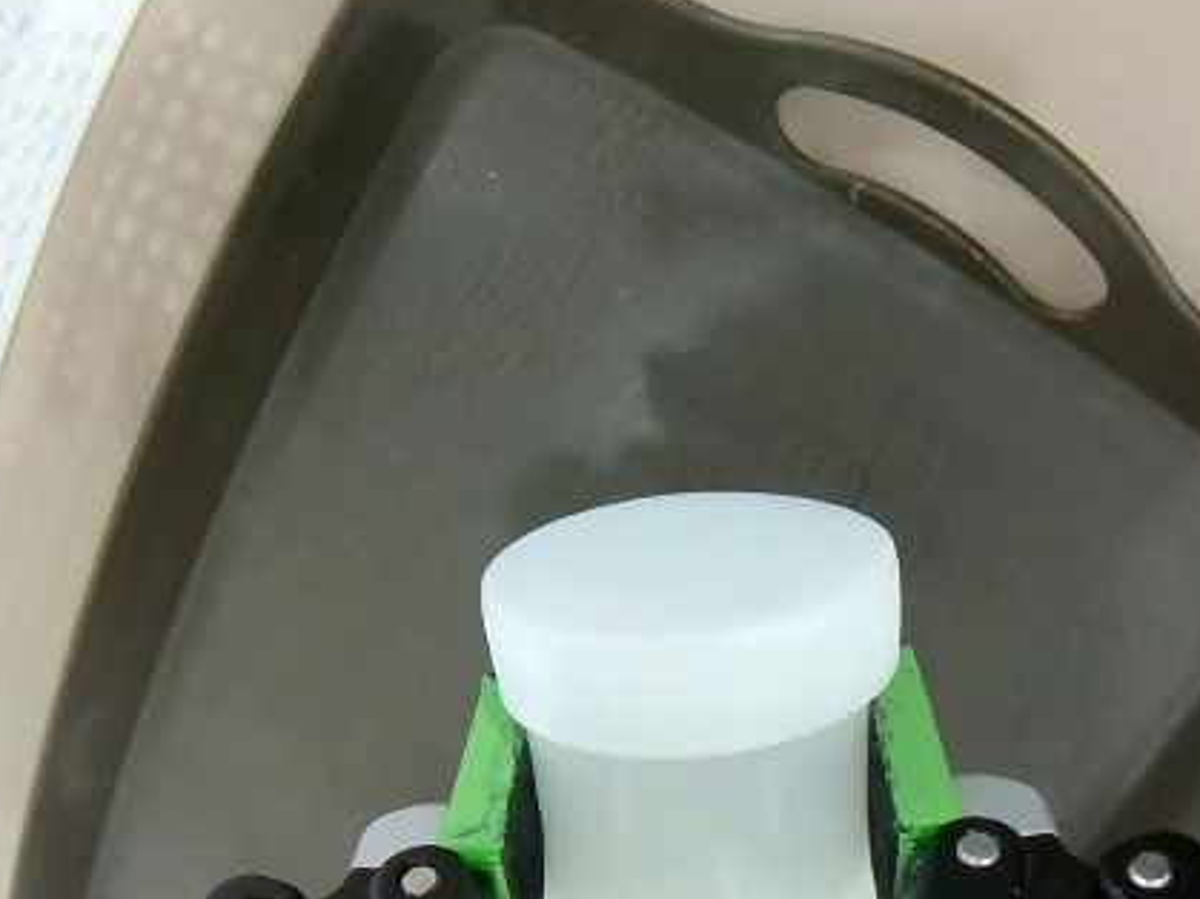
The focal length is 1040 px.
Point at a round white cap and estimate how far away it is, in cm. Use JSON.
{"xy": [665, 625], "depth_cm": 11.7}
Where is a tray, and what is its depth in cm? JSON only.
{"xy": [536, 273], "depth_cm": 24.2}
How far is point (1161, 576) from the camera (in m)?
0.23
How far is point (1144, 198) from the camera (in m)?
0.22
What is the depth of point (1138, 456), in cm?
23.1
